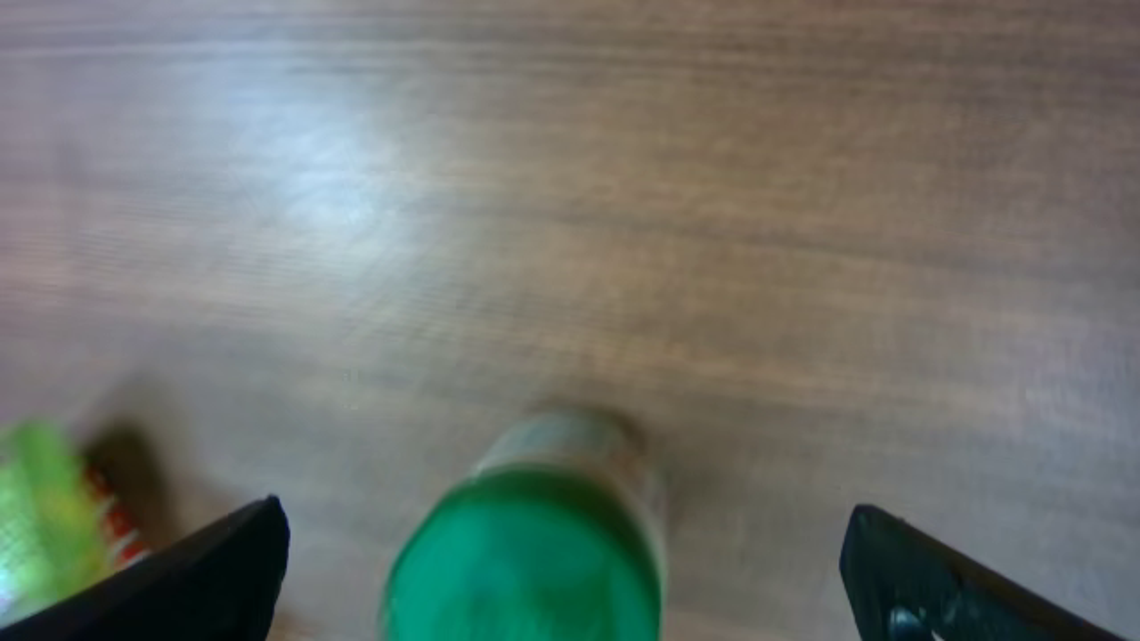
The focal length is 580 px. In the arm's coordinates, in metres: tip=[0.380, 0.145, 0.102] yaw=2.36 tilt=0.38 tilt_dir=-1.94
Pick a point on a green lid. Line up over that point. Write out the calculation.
Green lid: at (524, 563)
Where the gripper would land: (615, 391)
Gap right in the picture ≈ -0.013 m
Gap up in the picture ≈ -0.020 m
Picture right, in the arm's axes = (cos(yaw), sin(yaw)) = (cos(2.36), sin(2.36)) = (-0.710, 0.704)
Picture up, in the arm's axes = (-sin(yaw), cos(yaw)) = (-0.704, -0.710)
Move = gap right × picture right + gap up × picture up = -0.013 × (-0.710, 0.704) + (-0.020) × (-0.704, -0.710) = (0.023, 0.005) m
Goal = tip + move = (0.380, 0.145) + (0.023, 0.005) = (0.403, 0.150) m
Length of the move = √(0.023² + 0.005²) = 0.024 m
Lined up already (within 0.02 m)? 0.024 ≥ 0.02, so no
